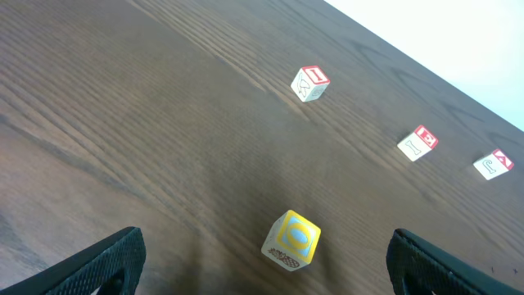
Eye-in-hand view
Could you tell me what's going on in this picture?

Four small blocks, three with red and white tops and one with a yellow top, sit spread out on a brown wood-grain surface, with two dark gripper fingers at the bottom edge.

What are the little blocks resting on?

A brown wood-grain surface

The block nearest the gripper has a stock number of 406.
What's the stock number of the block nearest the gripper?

Its stock number is 406.

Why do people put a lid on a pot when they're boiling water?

A lid traps the heat, so the water boils faster.

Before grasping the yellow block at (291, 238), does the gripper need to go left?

nope

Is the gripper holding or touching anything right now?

No, the gripper isn't holding anything.

